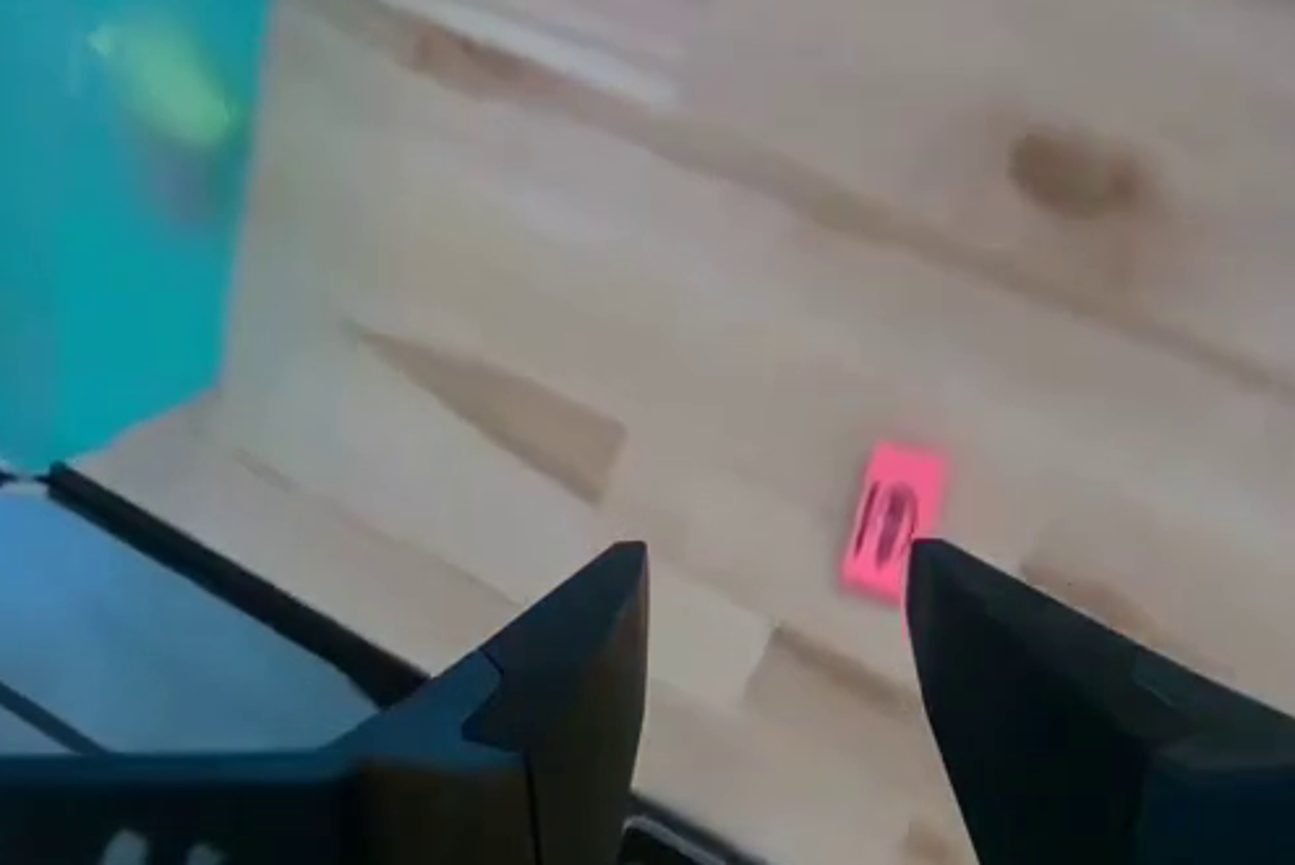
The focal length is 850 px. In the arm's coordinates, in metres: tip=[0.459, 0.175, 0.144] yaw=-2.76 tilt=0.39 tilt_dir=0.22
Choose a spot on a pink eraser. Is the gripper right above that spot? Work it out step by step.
Pink eraser: pixel (904, 489)
Spot straight below the gripper: (938, 357)
Error right in the picture ≈ -0.006 m
Error up in the picture ≈ -0.040 m
Picture right, in the arm's axes = (cos(yaw), sin(yaw)) = (cos(-2.76), sin(-2.76)) = (-0.928, -0.372)
Picture up, in the arm's axes = (-sin(yaw), cos(yaw)) = (0.372, -0.928)
Move = error right × picture right + error up × picture up = -0.006 × (-0.928, -0.372) + (-0.040) × (0.372, -0.928) = (-0.009, 0.039) m
New position = tip + move = (0.459, 0.175) + (-0.009, 0.039) = (0.450, 0.214) m
Length of the move = √((-0.009)² + 0.039²) = 0.040 m
Lined up (within 0.02 m)? 0.040 ≥ 0.02, so no
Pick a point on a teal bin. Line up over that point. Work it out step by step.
Teal bin: pixel (56, 100)
Spot straight below the gripper: (938, 357)
Error right in the picture ≈ -0.321 m
Error up in the picture ≈ 0.074 m
Picture right, in the arm's axes = (cos(yaw), sin(yaw)) = (cos(-2.76), sin(-2.76)) = (-0.928, -0.372)
Picture up, in the arm's axes = (-sin(yaw), cos(yaw)) = (0.372, -0.928)
Move = error right × picture right + error up × picture up = -0.321 × (-0.928, -0.372) + 0.074 × (0.372, -0.928) = (0.325, 0.051) m
New position = tip + move = (0.459, 0.175) + (0.325, 0.051) = (0.784, 0.226) m
Length of the move = √(0.325² + 0.051²) = 0.329 m
Lined up to begin with (within 0.02 m)? 0.329 ≥ 0.02, so no
